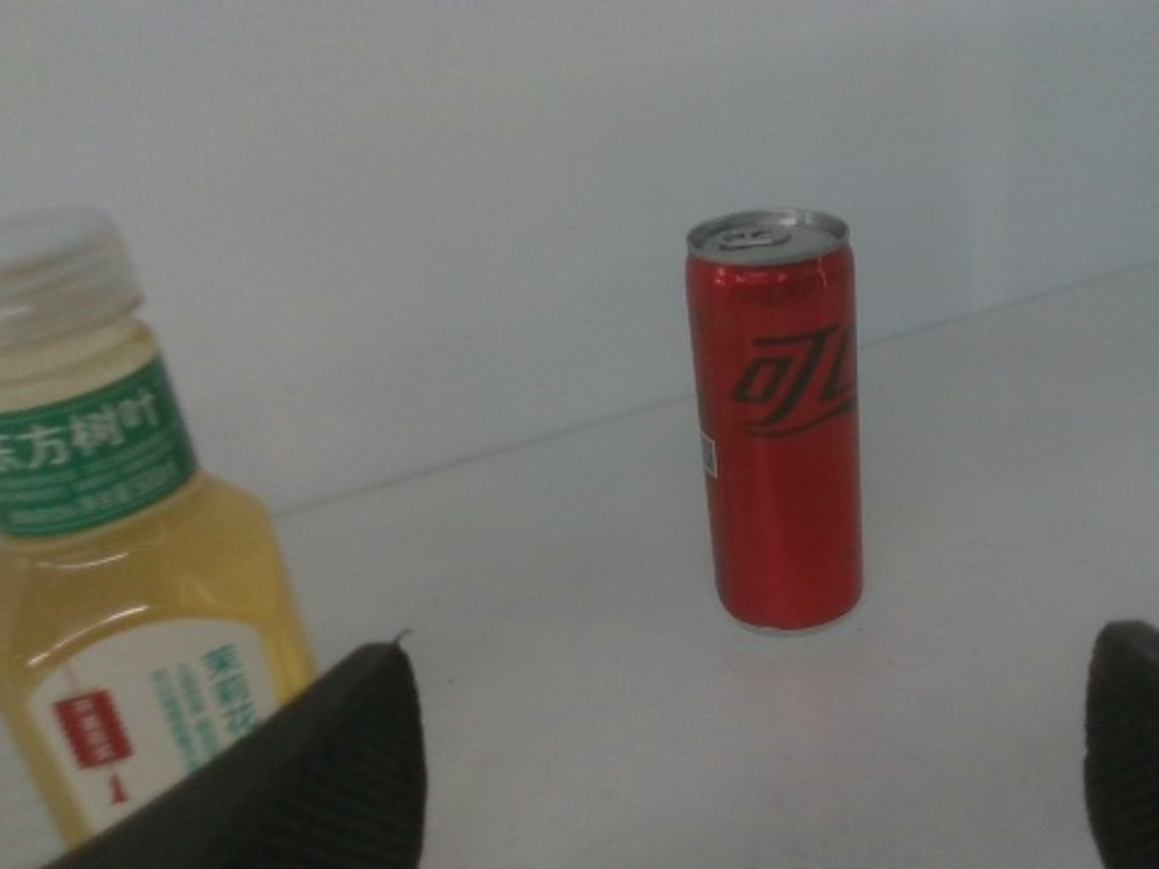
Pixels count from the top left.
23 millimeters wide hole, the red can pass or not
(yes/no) no
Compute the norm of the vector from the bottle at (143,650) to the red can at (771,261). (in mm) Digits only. 193
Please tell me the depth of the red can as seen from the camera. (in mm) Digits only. 325
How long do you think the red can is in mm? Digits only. 149
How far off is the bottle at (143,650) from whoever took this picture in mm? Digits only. 217
